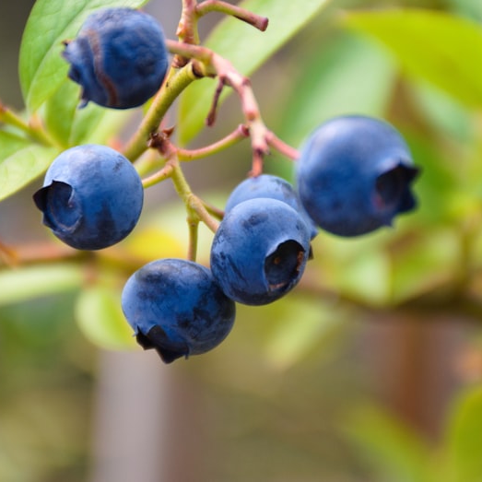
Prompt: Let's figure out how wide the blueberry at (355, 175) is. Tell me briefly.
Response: roughly 0.015m

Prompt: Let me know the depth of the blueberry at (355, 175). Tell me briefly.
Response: It's roughly 0.171m from the lens.

